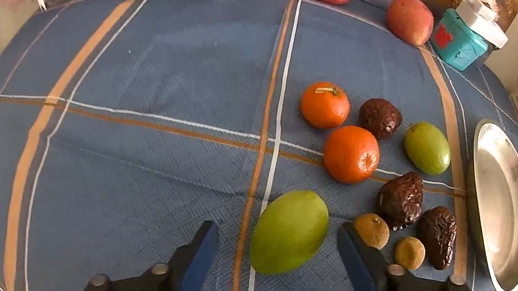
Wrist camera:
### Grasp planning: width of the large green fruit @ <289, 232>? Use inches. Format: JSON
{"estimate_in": 1.4}

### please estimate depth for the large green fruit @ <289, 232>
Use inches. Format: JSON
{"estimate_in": 4.2}

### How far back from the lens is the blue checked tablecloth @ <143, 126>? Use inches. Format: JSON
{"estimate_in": 5.6}

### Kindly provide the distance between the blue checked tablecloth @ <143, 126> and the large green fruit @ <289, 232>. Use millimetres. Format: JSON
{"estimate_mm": 126}

